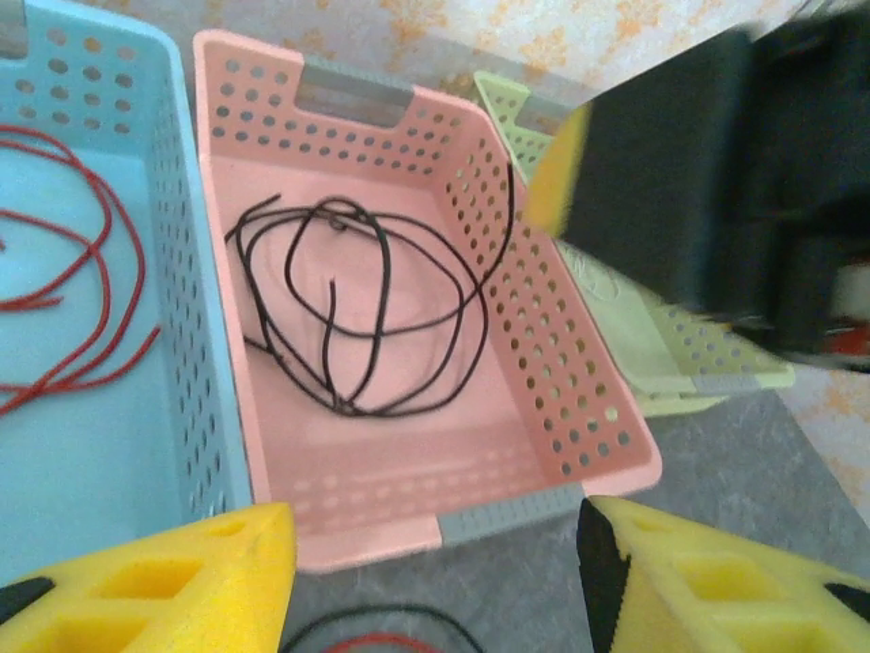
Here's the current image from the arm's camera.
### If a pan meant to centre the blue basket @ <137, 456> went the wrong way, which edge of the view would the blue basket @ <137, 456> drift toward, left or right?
Left

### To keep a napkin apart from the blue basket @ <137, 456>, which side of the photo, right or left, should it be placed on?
Right

